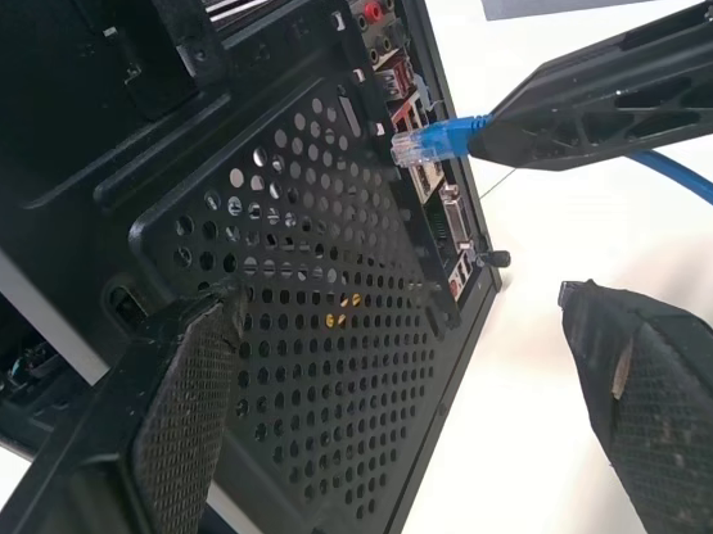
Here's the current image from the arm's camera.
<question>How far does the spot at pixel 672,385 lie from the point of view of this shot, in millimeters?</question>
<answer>It's about 66 millimeters away.</answer>
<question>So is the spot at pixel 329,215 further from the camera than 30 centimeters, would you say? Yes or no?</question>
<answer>No.</answer>
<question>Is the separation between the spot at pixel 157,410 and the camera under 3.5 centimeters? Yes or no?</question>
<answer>No.</answer>
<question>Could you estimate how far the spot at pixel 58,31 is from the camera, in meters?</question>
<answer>0.090 meters, roughly.</answer>
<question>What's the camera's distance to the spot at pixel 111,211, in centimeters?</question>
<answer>10.0 centimeters.</answer>
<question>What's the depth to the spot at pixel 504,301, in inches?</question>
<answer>Somewhere near 11.5 inches.</answer>
